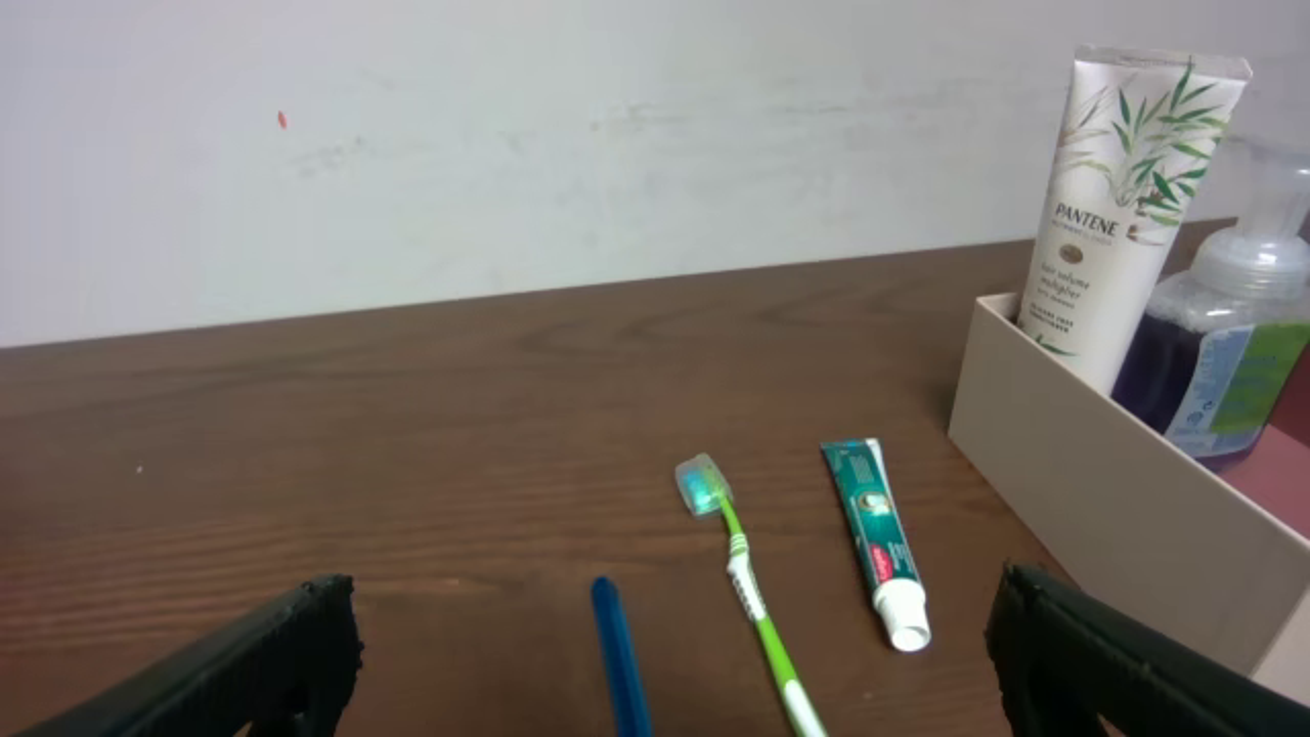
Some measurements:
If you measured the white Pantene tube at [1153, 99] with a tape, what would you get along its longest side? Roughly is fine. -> 13 cm
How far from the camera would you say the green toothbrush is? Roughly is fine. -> 36 cm
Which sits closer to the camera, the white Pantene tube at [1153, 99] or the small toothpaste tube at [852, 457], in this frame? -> The white Pantene tube
